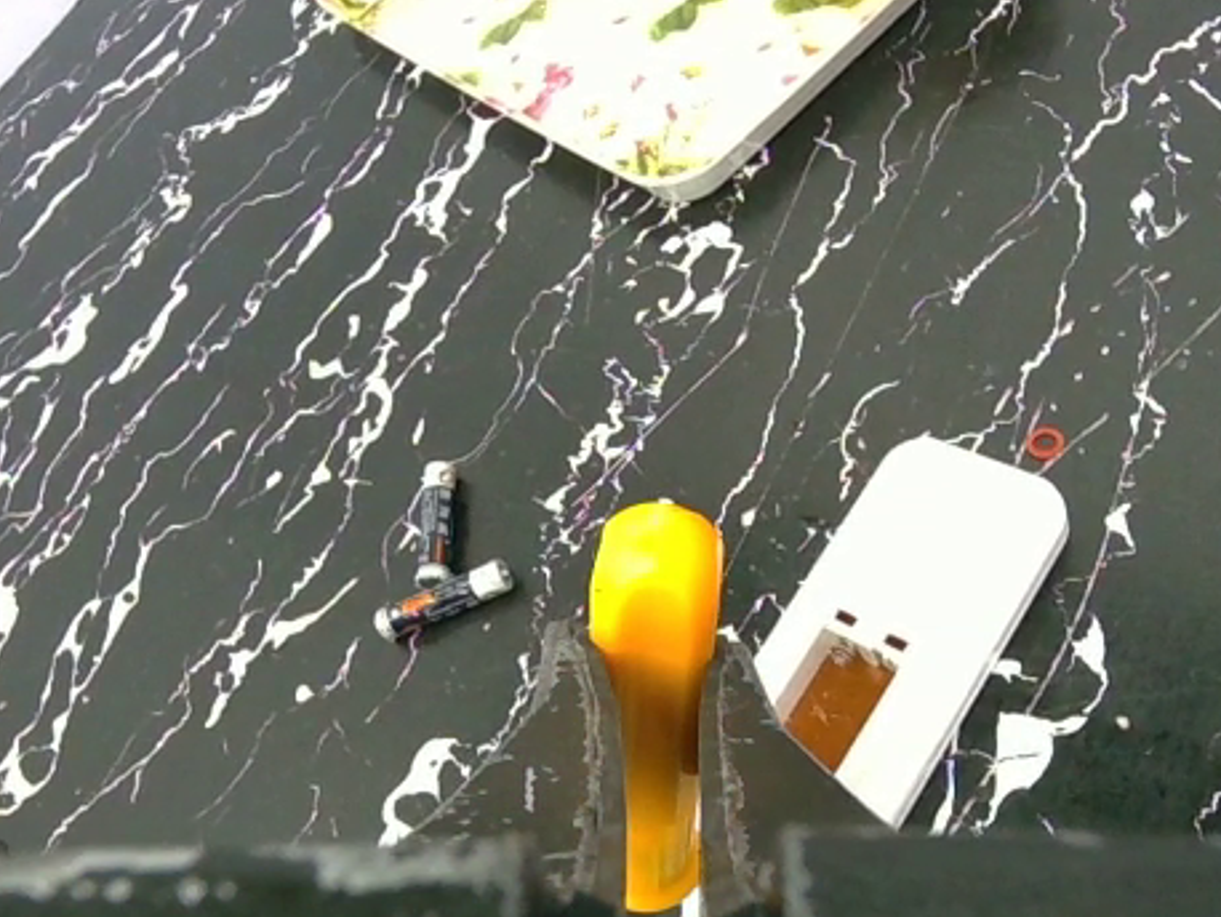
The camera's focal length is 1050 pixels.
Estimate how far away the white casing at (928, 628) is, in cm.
25.2
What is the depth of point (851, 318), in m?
0.315
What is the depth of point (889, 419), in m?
0.293
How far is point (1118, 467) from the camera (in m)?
0.263
